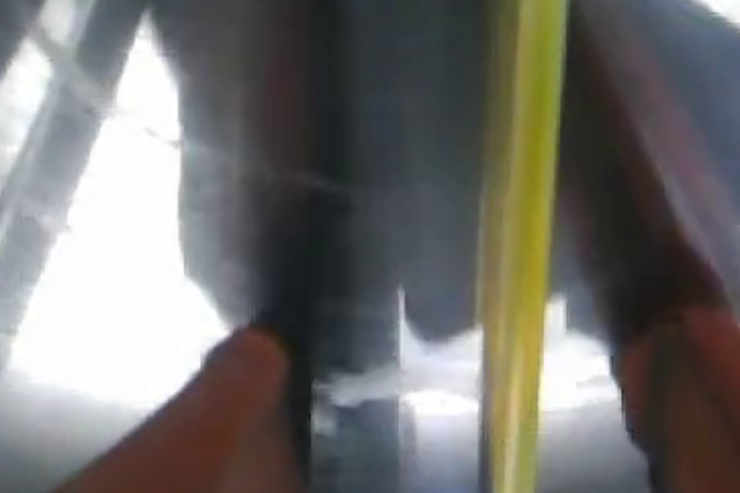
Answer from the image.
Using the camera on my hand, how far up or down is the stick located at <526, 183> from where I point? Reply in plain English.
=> In the wrist view, the vertical jog that puts the tool tip in line with the stick located at <526, 183> is 0.029 m up.
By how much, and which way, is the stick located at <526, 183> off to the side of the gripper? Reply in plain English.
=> Compared with the fingertips, the stick located at <526, 183> sits off to the side by 0.004 m to the right.
